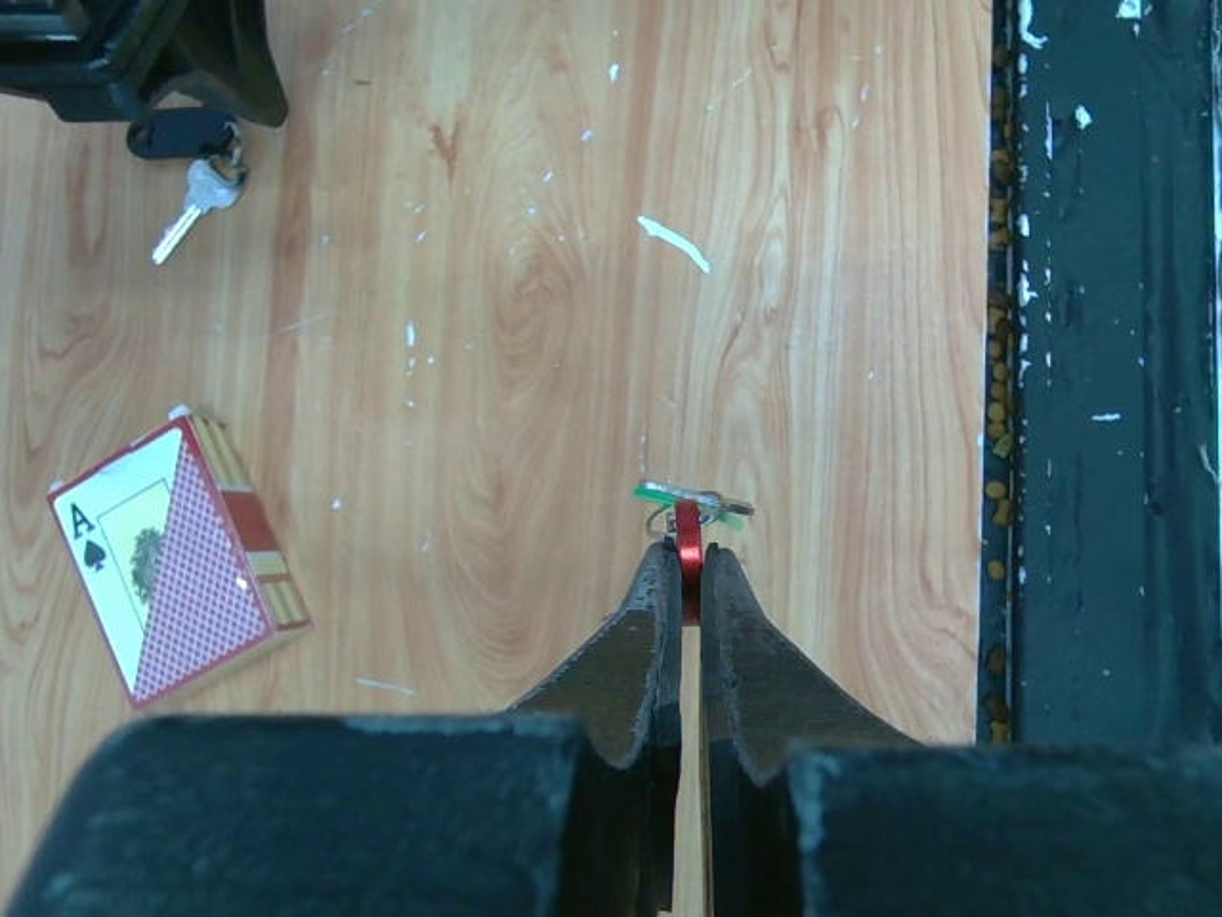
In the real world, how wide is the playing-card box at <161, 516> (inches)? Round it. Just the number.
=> 3
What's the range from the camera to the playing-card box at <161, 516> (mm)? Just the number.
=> 301
